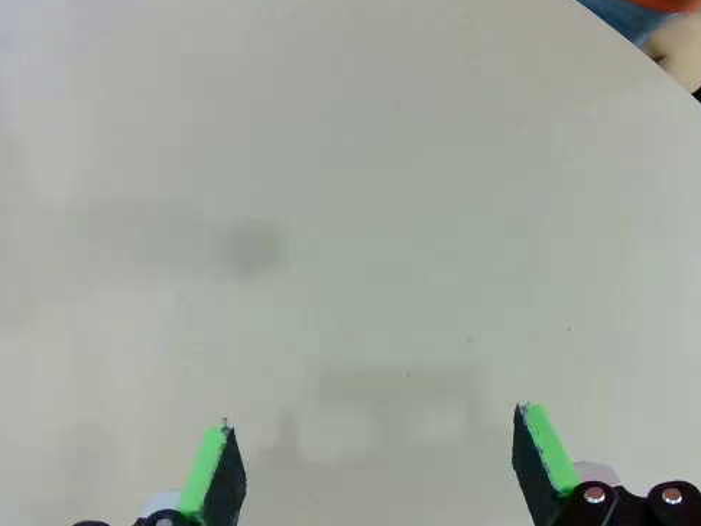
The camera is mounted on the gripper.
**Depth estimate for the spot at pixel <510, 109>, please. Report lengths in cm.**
About 27.6 centimetres.

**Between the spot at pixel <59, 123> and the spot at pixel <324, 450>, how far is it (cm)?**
About 22.2 centimetres.

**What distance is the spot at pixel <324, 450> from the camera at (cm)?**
About 24.5 centimetres.

